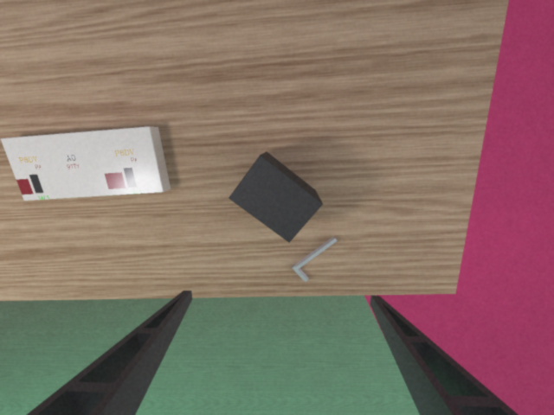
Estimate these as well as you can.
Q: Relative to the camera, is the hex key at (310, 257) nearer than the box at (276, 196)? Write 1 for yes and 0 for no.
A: 0
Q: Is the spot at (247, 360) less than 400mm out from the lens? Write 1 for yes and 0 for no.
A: 0
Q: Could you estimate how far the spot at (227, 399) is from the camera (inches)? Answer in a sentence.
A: Seen from the camera, the spot at (227, 399) lies at a depth of 21.4in.
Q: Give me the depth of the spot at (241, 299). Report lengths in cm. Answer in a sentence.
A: The range from the camera to the spot at (241, 299) is 88.6cm.
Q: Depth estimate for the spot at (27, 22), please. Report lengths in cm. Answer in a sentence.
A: From where the picture was taken, the spot at (27, 22) is about 28.3cm away.
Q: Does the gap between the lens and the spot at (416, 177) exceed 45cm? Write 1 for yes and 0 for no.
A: 0
